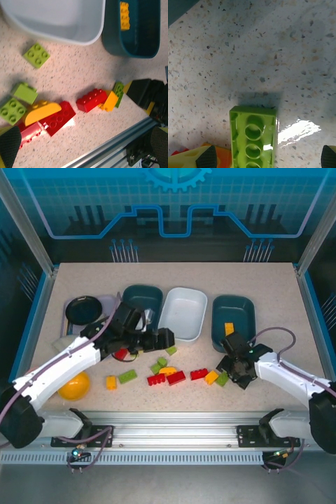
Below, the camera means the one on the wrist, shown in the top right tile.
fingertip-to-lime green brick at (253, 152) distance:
1.1 in
